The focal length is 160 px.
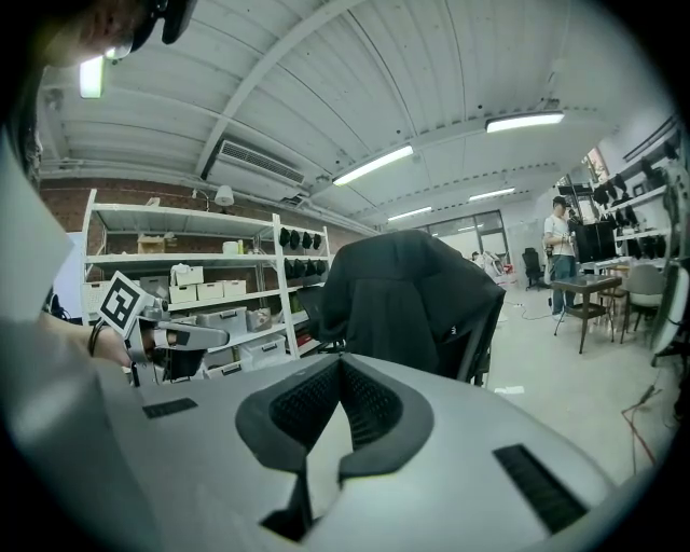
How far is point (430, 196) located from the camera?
3558mm

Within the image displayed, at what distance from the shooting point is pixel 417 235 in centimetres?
38.9

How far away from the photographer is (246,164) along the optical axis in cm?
171.3

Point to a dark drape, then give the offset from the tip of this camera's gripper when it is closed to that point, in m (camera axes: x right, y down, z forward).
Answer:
(399, 298), offset (0.147, 0.007, 0.287)

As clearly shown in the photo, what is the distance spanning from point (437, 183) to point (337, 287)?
4.14 metres

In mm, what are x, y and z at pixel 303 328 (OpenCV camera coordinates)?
(-633, 857, 2457)

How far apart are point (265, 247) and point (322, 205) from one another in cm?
201.9

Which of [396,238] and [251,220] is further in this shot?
[251,220]

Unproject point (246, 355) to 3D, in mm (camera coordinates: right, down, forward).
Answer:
(-989, 827, 1413)

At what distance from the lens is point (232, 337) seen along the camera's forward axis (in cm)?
141.2

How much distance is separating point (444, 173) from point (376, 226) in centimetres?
299.5

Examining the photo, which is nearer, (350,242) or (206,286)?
(206,286)

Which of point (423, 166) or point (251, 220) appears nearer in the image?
point (251, 220)

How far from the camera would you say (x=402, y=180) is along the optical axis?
3.11 meters

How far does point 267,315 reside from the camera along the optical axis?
1.72 metres

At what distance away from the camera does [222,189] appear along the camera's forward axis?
4.798ft

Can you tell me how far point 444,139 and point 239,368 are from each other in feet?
12.29

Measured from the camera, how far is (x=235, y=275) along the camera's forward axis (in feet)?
6.72
